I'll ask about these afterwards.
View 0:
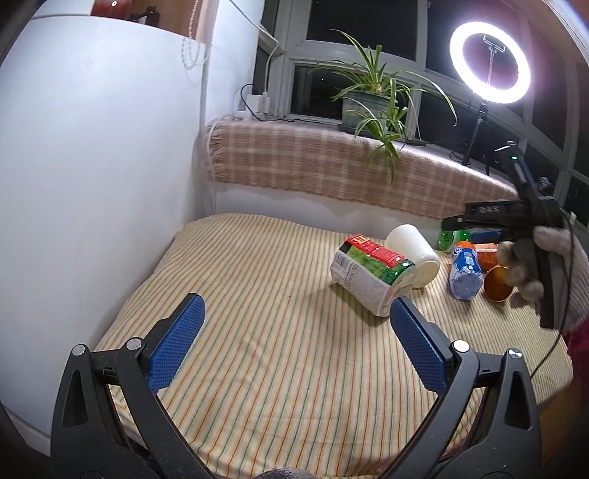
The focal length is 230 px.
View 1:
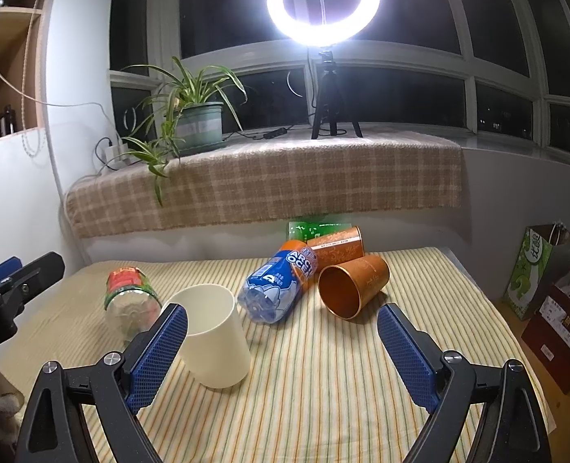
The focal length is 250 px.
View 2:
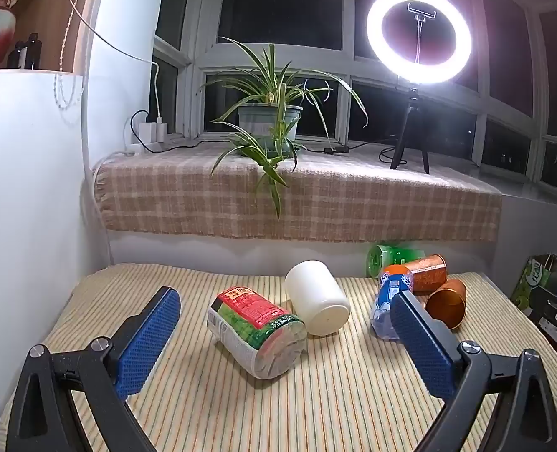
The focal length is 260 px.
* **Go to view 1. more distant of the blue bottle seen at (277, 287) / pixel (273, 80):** Pixel (273, 80).
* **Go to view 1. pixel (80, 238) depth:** 513 mm.
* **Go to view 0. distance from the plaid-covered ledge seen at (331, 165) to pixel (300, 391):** 396 mm.
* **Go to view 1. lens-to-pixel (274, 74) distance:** 1019 mm.
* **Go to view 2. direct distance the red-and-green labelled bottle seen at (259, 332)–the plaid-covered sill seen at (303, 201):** 269 mm.
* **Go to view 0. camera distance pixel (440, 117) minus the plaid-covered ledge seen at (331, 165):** 501 mm.
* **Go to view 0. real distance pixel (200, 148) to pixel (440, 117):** 1218 mm.
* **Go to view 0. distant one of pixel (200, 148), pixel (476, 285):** Pixel (200, 148).
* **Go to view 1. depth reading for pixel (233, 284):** 401 mm.
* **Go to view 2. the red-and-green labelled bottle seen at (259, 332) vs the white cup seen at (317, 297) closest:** The red-and-green labelled bottle.
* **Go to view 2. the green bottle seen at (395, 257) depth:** 453 mm.
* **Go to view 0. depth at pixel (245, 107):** 589 mm.
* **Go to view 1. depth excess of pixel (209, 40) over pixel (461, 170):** 525 mm.
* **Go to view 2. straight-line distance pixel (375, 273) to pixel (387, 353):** 193 mm.
